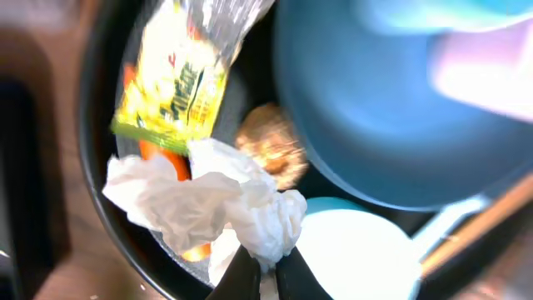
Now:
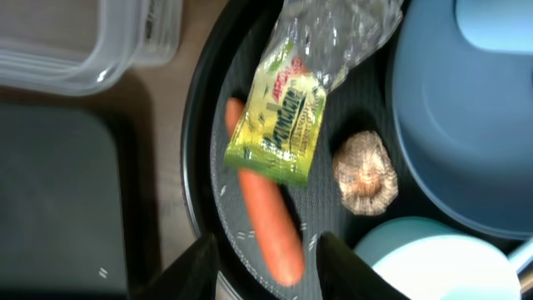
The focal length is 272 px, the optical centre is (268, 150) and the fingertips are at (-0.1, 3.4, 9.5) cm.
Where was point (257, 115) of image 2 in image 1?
[152, 84]
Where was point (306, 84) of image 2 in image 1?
[204, 53]
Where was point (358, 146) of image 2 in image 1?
[260, 120]
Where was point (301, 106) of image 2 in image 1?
[200, 76]
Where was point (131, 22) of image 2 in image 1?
out of view
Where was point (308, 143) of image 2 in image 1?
[209, 115]
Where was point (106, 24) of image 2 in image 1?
out of view
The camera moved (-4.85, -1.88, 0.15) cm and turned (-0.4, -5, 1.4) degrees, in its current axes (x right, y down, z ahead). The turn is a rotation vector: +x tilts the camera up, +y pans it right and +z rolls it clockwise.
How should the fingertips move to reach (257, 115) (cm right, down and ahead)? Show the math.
Same point in image 1: (152, 84)
Lens distortion: small
Without the rotation = (152, 84) rotated by (0.4, 5, -1.4) degrees = (177, 87)
Shift in x = 177 - 257 = -80 px
Pixels from centre = 177 - 268 = -91 px
Depth = (focal length * move right - pixels from centre * move ahead) / shift = (272 * (-4.85) - (-91) * 0.15) / (-80) = (-1319.2 - (-13.65)) / (-80) = -1305.55 / (-80) = 16.3 cm
Right of the camera = (x - centre x) * depth / focal length = (257 - 268) * 16.3 / 272 = -0.7 cm
Down from the camera = (y - centre y) * depth / focal length = (115 - 150) * 16.3 / 272 = -2.1 cm
Offset = (right, down, depth) - fingertips = (-0.7, -2.1, 16.3) - (-0.1, 3.4, 9.5) = (-0.6, -5.5, 6.8) cm
Would the fingertips close on that exact spot? no
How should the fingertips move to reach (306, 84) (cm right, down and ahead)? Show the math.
Same point in image 1: (204, 53)
Lens distortion: small
Without the rotation = (204, 53) rotated by (0.4, 5, -1.4) degrees = (226, 54)
Shift in x = 226 - 306 = -80 px
Pixels from centre = 226 - 268 = -42 px
Depth = (focal length * move right - pixels from centre * move ahead) / shift = (272 * (-4.85) - (-42) * 0.15) / (-80) = (-1319.2 - (-6.3)) / (-80) = -1312.9 / (-80) = 16.4 cm
Right of the camera = (x - centre x) * depth / focal length = (306 - 268) * 16.4 / 272 = 2.3 cm
Down from the camera = (y - centre y) * depth / focal length = (84 - 150) * 16.4 / 272 = -4.0 cm
Offset = (right, down, depth) - fingertips = (2.3, -4.0, 16.4) - (-0.1, 3.4, 9.5) = (2.4, -7.4, 6.9) cm
Would the fingertips close on that exact spot? no
